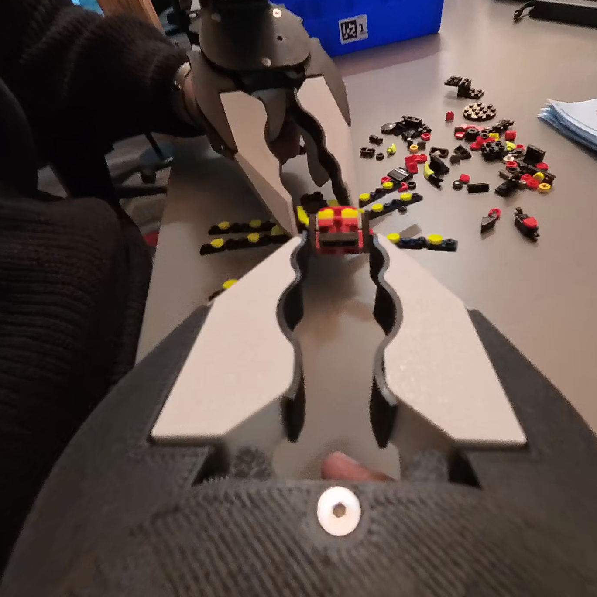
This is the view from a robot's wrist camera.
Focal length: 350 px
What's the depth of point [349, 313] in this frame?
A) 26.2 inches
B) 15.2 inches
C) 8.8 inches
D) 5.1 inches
C
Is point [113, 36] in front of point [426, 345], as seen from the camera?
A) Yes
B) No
B
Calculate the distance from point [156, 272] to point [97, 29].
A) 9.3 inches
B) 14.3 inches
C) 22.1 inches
A
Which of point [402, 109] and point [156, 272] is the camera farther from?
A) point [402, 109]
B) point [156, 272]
A
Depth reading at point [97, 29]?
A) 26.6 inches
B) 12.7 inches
B
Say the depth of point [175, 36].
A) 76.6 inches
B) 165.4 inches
A
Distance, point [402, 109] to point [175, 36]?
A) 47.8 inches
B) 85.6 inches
B
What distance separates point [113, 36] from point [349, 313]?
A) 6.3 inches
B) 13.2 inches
B
